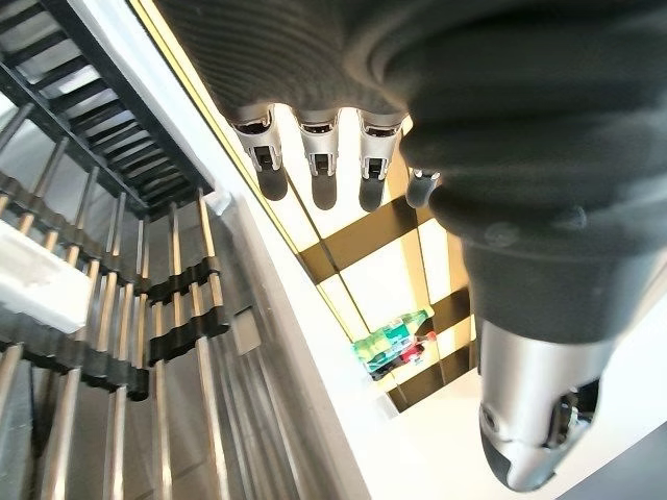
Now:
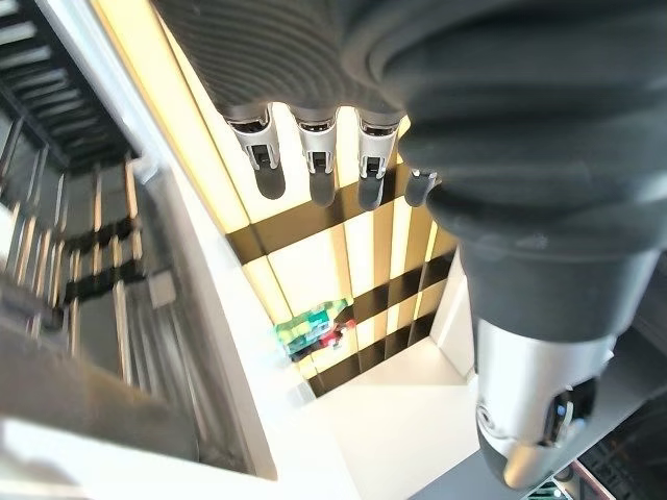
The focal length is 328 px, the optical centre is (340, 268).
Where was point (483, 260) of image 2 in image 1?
on the gripper
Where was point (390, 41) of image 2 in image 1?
on the gripper
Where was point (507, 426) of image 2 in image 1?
on the gripper
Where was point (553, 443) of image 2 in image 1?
on the gripper
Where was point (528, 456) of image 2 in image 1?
on the gripper
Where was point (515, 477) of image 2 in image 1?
on the gripper
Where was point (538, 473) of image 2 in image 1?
on the gripper
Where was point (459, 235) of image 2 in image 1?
on the gripper
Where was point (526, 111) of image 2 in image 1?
on the gripper
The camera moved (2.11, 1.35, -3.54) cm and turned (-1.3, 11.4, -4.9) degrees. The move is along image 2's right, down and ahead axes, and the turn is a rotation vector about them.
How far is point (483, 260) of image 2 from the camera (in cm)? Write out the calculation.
In image 1: it moves with the camera, so can't triangulate
Depth by eye ≈ 6.7 cm
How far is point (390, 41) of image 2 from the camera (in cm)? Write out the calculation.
In image 1: it moves with the camera, so can't triangulate
Depth by eye ≈ 5.6 cm
